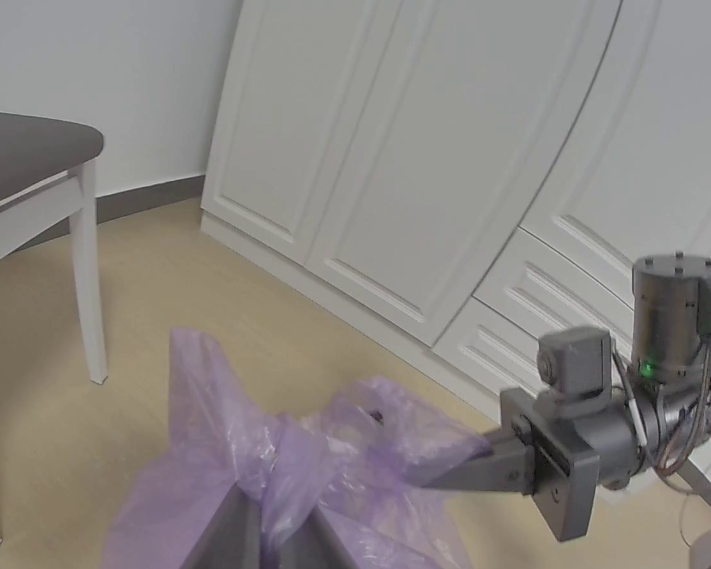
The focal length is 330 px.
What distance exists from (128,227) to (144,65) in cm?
49.3

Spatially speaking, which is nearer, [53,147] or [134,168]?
[53,147]

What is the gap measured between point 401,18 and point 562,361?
72.7cm

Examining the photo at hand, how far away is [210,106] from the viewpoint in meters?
1.02

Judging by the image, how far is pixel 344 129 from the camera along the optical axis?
29.01 inches

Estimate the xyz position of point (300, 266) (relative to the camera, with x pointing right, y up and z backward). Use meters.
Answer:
(-0.151, 0.051, -0.925)

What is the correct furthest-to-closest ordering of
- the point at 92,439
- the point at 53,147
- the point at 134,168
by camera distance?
the point at 134,168 → the point at 92,439 → the point at 53,147

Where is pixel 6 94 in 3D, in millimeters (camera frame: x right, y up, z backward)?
(-699, 442, -396)

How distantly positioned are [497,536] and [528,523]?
116mm

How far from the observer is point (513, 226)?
0.69m

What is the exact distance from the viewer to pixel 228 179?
88.9 cm

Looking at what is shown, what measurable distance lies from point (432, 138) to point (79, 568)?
95.2cm

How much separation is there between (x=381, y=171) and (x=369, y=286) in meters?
0.28

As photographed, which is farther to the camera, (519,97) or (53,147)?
(519,97)

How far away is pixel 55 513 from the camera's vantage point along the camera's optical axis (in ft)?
0.87

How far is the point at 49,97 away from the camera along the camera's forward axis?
49.8 cm

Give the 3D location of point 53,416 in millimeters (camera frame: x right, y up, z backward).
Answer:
(-479, -216, -366)

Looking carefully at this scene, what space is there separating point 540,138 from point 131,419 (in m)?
0.91

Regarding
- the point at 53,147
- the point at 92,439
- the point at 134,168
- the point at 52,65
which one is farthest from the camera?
the point at 134,168

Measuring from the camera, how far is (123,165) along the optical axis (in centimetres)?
81.0

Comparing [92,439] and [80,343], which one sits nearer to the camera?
[92,439]

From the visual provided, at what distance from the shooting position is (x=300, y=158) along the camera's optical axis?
2.613 feet

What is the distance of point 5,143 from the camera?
18.2 centimetres
